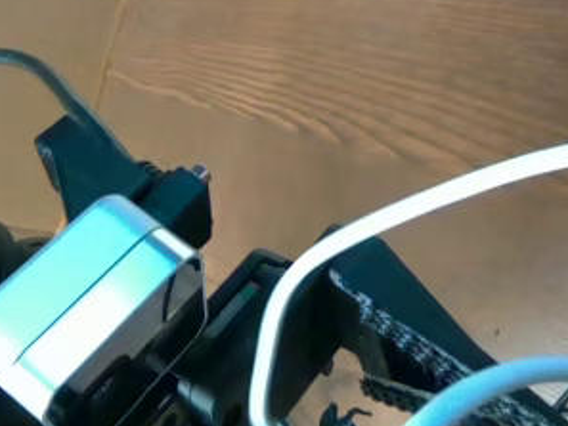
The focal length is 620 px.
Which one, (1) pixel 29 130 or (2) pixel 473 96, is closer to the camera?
(2) pixel 473 96

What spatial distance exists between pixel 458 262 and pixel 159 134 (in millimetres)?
479

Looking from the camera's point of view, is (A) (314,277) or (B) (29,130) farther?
(B) (29,130)

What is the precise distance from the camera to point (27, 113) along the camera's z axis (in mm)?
922

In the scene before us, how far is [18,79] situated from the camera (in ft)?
2.951

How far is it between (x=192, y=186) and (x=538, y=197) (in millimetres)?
376

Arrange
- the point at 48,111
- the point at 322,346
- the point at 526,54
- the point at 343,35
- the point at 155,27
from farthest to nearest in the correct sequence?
the point at 48,111, the point at 155,27, the point at 343,35, the point at 526,54, the point at 322,346

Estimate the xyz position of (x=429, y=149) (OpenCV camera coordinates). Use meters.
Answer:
(0.122, -0.052, 0.522)

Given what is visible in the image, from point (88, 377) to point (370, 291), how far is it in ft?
0.285

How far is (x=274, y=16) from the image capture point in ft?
2.289

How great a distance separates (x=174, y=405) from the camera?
0.553 ft

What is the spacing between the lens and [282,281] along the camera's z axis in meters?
0.175

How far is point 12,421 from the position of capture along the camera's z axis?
229 millimetres

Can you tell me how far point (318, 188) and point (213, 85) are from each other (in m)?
0.232

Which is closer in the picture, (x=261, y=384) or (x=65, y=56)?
(x=261, y=384)

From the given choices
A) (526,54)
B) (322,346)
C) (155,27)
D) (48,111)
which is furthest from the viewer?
(48,111)

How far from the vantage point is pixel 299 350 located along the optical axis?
189 millimetres

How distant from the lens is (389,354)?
19.0 centimetres

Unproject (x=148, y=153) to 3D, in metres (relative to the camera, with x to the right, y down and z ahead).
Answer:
(-0.181, -0.078, 0.842)

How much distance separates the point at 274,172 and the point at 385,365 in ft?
1.545

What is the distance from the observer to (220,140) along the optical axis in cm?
73.3

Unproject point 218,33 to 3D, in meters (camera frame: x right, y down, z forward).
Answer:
(-0.078, -0.217, 0.770)

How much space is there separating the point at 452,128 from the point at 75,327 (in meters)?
0.445
